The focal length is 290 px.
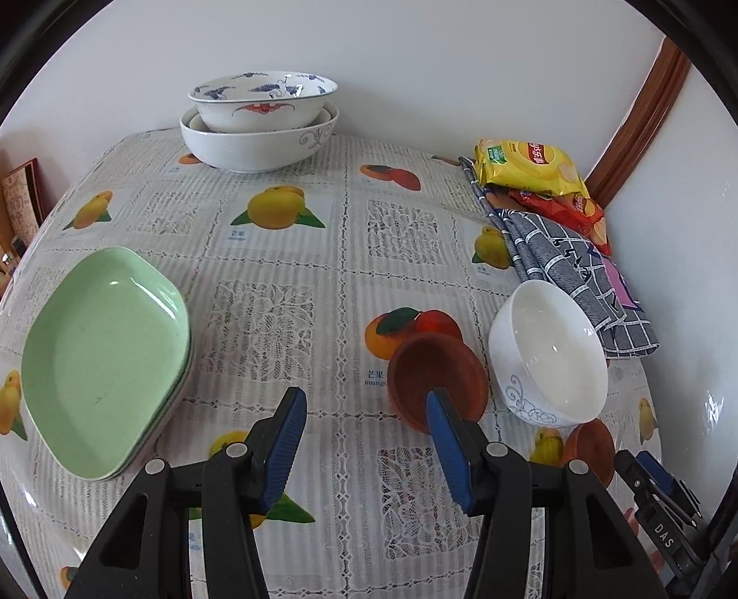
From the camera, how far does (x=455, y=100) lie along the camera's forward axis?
384 millimetres

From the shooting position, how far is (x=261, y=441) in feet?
0.23

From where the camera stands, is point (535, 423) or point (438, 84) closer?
point (535, 423)

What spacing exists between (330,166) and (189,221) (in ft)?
0.61

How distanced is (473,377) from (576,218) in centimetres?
37.5

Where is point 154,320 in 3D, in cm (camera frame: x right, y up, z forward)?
(-14.7, -1.1, 15.8)

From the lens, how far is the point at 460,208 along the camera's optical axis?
360 millimetres

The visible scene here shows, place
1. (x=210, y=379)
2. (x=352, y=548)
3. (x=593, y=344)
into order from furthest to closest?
(x=593, y=344) > (x=210, y=379) > (x=352, y=548)

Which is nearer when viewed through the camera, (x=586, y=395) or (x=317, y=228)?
(x=586, y=395)

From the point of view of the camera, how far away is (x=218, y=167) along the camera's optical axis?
0.881 feet

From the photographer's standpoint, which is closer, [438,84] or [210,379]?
[210,379]

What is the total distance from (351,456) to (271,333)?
0.10 meters

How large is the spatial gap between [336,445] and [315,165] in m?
0.32

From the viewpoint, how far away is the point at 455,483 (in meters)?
0.07

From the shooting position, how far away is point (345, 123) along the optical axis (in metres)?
0.41

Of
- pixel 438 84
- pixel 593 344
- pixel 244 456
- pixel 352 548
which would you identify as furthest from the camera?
pixel 438 84

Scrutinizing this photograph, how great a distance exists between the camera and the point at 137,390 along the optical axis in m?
0.13

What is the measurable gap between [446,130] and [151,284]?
18.96 inches

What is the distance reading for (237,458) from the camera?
0.207 feet

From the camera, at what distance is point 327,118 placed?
302mm

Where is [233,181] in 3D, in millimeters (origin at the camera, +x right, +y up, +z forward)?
(-152, 137, 284)

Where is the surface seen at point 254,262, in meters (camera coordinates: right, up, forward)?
(-0.095, 0.032, 0.227)

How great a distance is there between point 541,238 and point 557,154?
20.9 cm
